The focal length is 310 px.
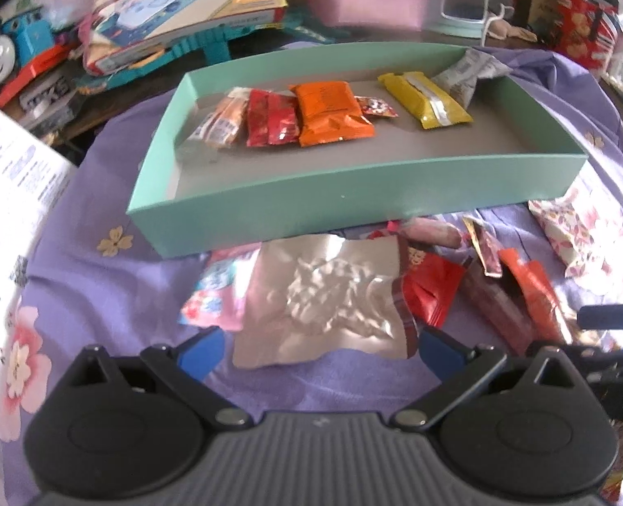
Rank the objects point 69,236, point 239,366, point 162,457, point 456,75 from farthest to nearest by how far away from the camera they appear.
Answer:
point 456,75, point 69,236, point 239,366, point 162,457

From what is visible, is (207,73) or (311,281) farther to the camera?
(207,73)

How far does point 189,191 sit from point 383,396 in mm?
229

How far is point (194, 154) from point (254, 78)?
142 mm

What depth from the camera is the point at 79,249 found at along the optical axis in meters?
0.237

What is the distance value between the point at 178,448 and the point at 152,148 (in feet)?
0.775

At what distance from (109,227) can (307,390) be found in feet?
0.775

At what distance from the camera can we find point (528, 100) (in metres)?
0.239

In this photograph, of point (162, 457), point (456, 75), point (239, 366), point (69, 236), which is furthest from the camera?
point (456, 75)

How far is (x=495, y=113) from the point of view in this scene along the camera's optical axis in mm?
295

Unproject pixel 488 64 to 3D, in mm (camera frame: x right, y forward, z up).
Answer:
(205, 263, 223)

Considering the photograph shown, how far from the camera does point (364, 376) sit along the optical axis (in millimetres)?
167

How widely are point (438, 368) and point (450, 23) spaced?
63.3cm

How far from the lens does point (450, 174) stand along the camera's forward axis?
188mm

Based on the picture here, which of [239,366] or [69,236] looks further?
[69,236]

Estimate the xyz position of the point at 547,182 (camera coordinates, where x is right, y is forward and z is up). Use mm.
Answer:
(207, 204, 63)

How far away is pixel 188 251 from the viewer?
21.8cm

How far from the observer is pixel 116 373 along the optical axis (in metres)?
0.069

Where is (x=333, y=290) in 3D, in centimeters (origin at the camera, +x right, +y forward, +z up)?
(1.3, 17.7, -2.2)

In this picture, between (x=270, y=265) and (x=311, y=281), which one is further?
(x=270, y=265)

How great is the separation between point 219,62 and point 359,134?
0.304 metres

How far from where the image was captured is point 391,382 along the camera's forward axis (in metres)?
0.164

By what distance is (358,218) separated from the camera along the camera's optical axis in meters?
0.215
